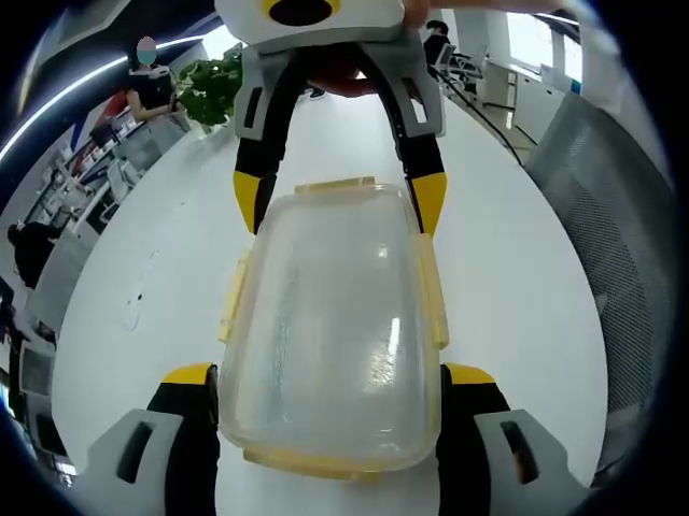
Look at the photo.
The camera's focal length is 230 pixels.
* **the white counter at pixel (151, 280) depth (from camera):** 26.8cm
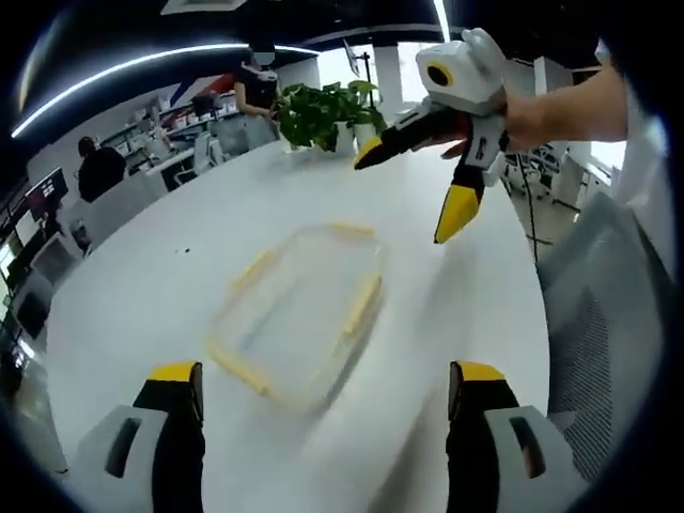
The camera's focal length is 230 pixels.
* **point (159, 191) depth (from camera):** 208.7cm
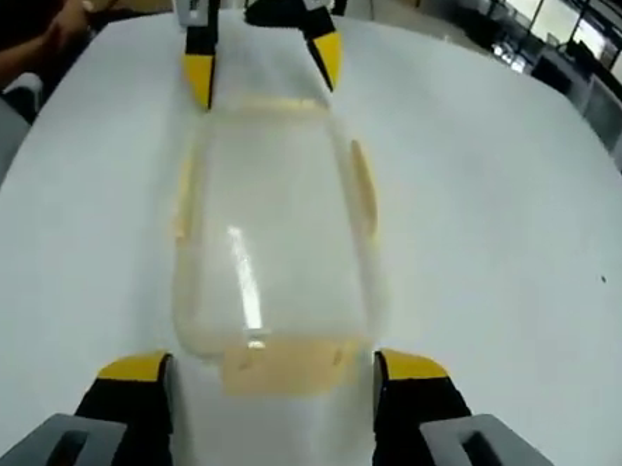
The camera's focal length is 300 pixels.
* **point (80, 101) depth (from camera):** 19.8cm
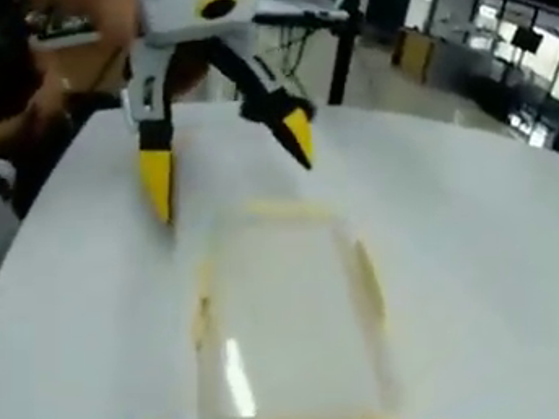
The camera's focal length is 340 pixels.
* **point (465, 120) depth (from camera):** 332.8cm
